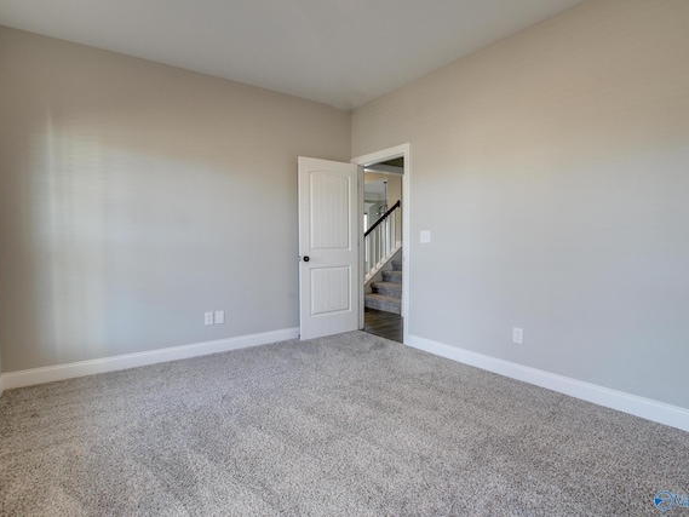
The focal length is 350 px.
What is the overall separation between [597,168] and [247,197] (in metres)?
2.99

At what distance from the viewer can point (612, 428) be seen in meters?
2.12

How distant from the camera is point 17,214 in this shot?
8.58 ft

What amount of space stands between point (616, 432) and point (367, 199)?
8.14m

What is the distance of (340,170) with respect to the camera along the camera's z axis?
13.6 feet

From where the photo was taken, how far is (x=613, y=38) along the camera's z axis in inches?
90.0

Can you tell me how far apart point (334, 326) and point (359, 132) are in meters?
2.37

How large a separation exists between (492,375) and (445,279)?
938 mm

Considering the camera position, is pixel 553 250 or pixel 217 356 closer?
pixel 553 250

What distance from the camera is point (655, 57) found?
2.14 m

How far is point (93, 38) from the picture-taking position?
274cm

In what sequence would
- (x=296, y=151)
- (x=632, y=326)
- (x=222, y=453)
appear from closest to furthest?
(x=222, y=453) → (x=632, y=326) → (x=296, y=151)

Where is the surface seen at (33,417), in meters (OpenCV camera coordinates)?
(-1.97, 1.00, 2.21)

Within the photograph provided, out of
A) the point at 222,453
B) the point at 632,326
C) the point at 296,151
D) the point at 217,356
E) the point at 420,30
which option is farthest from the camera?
the point at 296,151

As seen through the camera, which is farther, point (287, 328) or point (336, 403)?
point (287, 328)

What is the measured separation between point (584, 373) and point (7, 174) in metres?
4.41

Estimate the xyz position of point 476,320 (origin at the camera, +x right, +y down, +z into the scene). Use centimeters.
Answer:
(117, 55, 314)

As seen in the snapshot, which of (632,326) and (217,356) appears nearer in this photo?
(632,326)

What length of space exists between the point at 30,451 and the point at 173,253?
1.76 meters

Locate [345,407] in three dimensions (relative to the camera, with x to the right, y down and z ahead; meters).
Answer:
(0.01, 1.00, 2.37)

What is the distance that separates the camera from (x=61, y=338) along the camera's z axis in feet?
9.22

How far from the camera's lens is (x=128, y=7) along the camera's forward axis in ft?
7.84

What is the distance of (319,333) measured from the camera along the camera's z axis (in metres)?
4.04
